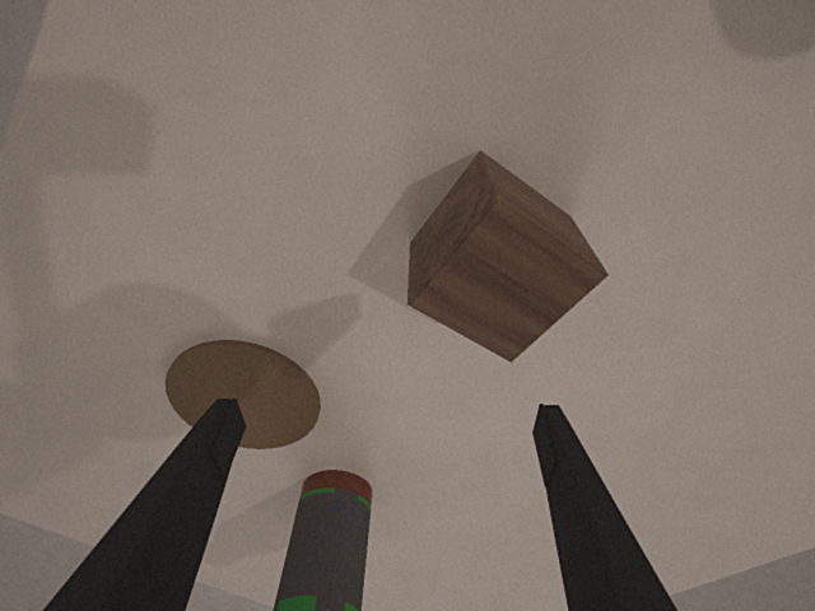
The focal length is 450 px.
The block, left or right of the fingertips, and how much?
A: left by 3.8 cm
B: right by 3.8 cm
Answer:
B
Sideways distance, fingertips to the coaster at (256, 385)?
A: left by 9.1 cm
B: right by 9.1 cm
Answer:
A
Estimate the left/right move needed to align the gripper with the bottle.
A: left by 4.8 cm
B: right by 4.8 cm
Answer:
A
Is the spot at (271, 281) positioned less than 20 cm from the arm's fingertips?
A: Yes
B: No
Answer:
A
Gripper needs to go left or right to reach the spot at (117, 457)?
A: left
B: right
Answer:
A
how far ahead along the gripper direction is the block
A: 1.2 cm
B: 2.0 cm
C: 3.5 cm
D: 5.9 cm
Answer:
D
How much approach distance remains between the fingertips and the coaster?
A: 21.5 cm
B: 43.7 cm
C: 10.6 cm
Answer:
C
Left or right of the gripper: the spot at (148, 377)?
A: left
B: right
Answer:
A
